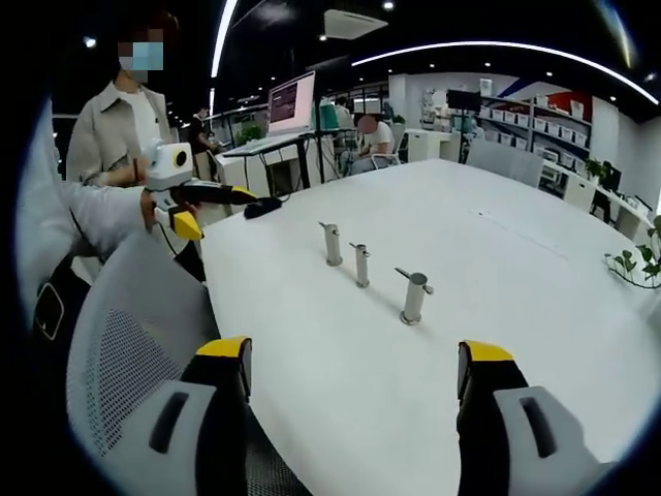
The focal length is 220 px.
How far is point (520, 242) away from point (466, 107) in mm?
4292

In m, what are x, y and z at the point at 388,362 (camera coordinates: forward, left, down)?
(0.204, -0.047, 0.117)

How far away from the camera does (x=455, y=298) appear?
10.47 inches

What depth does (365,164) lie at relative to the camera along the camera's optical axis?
2.197 meters

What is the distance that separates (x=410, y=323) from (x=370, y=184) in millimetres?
538

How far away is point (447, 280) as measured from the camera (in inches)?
11.71

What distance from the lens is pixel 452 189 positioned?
628 millimetres

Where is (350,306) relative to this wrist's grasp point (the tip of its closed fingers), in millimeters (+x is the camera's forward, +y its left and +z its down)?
(150, -5, 11)

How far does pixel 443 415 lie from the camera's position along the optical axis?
0.469 feet

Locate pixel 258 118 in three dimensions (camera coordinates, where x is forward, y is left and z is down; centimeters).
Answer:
(434.5, 205.8, -319.8)

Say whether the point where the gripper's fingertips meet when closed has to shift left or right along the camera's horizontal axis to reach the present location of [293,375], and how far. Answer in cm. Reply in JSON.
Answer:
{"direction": "left", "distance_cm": 5.5}

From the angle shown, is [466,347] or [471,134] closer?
[466,347]

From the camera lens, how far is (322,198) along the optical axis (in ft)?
1.975

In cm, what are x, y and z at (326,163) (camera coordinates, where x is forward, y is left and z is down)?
(219.8, 17.5, -91.3)

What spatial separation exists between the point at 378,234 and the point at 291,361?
0.944 feet

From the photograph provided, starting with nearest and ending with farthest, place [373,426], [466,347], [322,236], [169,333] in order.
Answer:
[466,347], [373,426], [169,333], [322,236]

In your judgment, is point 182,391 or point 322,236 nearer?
point 182,391

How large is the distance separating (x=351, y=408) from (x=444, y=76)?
6462mm

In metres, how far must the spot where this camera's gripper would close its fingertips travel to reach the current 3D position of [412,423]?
0.112

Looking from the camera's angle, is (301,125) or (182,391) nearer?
(182,391)

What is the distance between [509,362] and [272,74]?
19.246ft

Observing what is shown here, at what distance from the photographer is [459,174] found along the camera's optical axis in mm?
802

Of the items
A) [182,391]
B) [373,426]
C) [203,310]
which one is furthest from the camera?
[203,310]

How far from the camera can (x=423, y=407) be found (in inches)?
6.11

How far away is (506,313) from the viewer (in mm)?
227

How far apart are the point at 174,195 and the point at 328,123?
1.807 metres

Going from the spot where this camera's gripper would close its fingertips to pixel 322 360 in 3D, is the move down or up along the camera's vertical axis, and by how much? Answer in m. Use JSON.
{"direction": "down", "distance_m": 0.055}
